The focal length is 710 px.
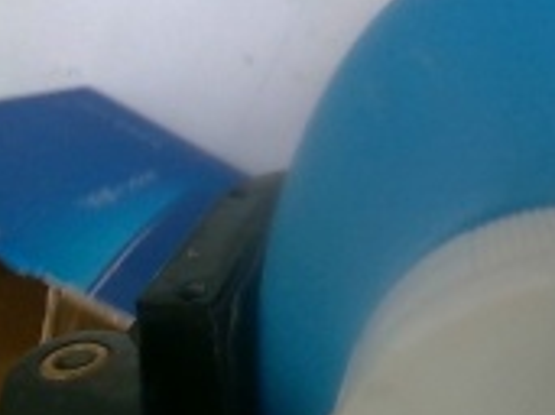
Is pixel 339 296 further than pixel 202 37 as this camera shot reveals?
No

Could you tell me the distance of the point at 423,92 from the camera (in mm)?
81

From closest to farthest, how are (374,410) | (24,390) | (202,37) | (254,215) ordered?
1. (374,410)
2. (24,390)
3. (254,215)
4. (202,37)

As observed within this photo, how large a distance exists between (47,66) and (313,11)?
14.5 cm

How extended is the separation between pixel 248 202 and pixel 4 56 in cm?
32.5

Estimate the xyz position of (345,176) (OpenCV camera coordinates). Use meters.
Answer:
(0.008, -0.004, 0.085)

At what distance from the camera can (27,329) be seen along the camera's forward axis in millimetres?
362

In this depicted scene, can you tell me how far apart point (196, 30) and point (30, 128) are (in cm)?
9.5

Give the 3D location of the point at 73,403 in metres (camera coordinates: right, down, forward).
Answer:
(-0.021, 0.020, 0.080)

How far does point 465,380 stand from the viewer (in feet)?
0.184

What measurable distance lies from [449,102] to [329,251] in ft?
0.074

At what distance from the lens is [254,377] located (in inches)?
3.81

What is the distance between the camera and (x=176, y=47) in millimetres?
372

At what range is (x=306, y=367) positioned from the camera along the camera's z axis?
87 mm

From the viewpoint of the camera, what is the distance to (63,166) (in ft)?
0.984

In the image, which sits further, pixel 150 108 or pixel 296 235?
pixel 150 108

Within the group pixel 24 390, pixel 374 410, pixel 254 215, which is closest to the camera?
pixel 374 410

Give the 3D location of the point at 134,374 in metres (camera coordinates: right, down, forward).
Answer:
(-0.015, 0.018, 0.083)

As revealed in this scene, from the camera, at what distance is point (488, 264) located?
0.065 metres

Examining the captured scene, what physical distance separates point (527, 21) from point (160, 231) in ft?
0.730

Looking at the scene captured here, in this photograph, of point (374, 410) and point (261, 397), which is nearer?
point (374, 410)

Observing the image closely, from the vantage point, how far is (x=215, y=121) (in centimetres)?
37.7
